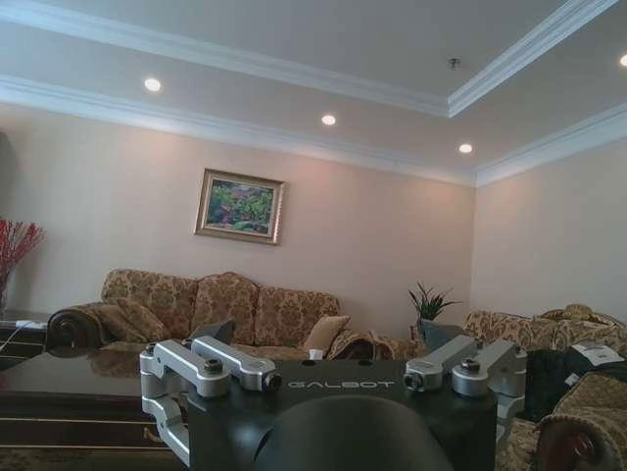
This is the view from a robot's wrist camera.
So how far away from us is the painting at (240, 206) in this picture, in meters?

3.631 meters or so.

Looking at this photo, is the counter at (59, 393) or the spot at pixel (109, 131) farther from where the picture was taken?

The spot at pixel (109, 131).

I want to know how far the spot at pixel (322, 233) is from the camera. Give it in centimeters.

Close to 379.2 centimeters.

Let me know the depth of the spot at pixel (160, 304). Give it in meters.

Close to 3.103 meters.

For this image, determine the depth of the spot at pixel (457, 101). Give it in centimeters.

Close to 300.0 centimeters.

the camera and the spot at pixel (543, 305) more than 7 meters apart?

no

